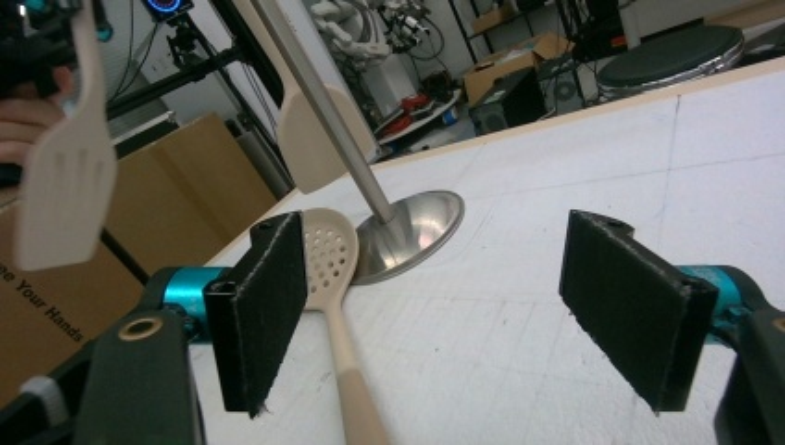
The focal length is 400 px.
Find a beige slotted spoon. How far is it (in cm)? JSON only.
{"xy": [330, 236], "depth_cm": 39.3}
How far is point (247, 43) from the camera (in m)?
1.438
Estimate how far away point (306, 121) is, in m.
0.381
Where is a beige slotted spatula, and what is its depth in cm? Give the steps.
Position in the image: (69, 175)
Edge pixels: (48, 267), (98, 54)
Size in the image = √((98 − 48)² + (267 − 54)²) = 219 px
Actual size ≈ 15.0 cm
Depth = focal length × actual size ÷ size in the image = 400 × 15.0 ÷ 219 = 27.4 cm
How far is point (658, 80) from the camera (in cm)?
95.1
